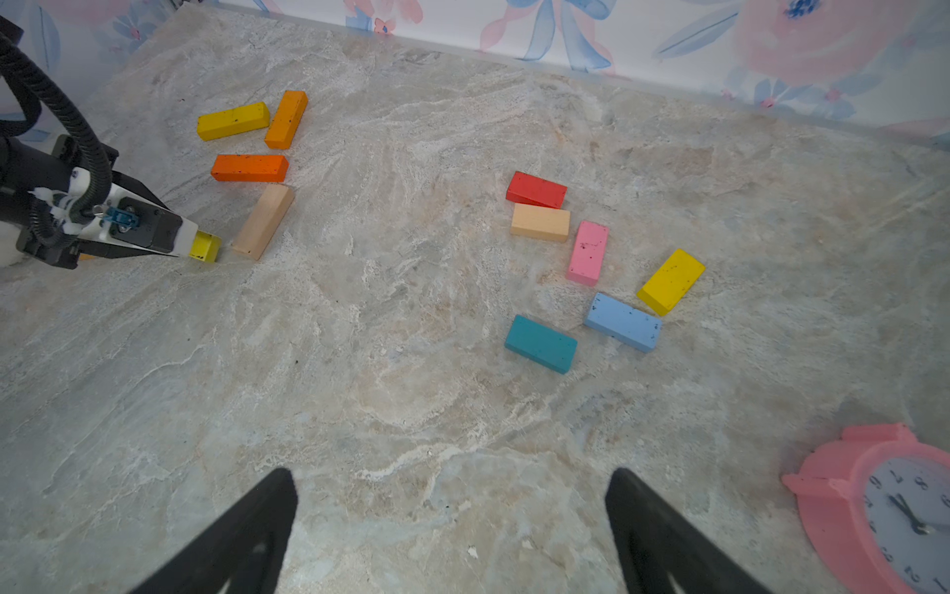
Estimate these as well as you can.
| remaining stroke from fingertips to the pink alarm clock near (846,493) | 8.5 centimeters |
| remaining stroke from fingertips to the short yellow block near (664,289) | 22.5 centimeters |
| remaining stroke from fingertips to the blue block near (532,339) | 19.7 centimeters |
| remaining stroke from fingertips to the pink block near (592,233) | 27.5 centimeters |
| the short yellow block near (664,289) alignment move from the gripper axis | 19.8 centimeters to the right, 4.8 centimeters down |
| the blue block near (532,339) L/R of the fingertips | right |
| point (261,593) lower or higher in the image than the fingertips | lower |
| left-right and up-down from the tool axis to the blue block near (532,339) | 7.0 centimeters to the right, 8.2 centimeters down |
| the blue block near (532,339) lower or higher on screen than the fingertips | higher |
